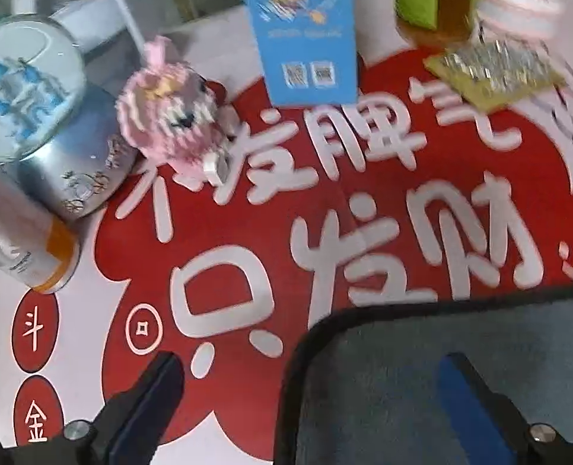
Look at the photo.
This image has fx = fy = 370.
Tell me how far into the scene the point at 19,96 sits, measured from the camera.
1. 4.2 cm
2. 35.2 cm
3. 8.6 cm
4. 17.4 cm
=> 4. 17.4 cm
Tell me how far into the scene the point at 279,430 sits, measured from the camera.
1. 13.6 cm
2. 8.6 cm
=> 1. 13.6 cm
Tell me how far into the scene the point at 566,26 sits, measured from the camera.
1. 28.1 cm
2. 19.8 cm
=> 1. 28.1 cm
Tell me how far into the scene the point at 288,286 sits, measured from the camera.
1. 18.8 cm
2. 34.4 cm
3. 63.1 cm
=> 1. 18.8 cm
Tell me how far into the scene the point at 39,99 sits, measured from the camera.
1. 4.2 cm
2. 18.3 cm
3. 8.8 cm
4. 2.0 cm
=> 2. 18.3 cm
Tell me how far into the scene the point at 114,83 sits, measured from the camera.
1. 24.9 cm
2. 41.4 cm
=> 1. 24.9 cm
